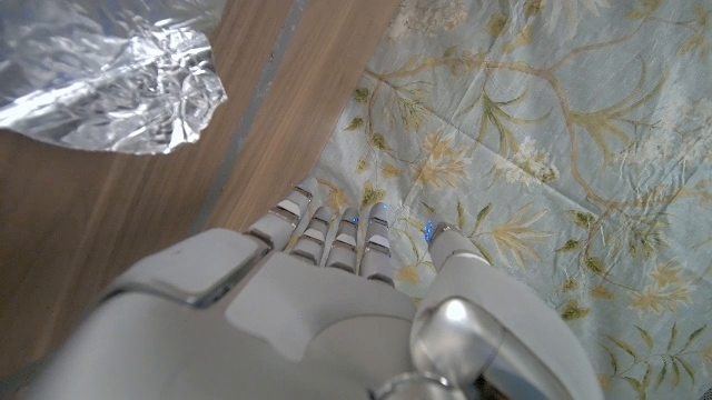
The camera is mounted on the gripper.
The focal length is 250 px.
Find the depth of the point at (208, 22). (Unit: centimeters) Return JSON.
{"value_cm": 13.5}
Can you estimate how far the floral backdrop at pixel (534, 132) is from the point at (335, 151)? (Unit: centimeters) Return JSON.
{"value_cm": 33.1}
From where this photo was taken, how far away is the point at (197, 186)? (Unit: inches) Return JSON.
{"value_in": 7.6}
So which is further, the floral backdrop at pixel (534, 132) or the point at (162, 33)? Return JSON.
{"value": "floral backdrop at pixel (534, 132)"}
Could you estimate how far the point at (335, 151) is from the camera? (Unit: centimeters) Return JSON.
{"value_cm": 45.2}
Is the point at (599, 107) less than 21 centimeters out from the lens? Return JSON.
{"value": false}
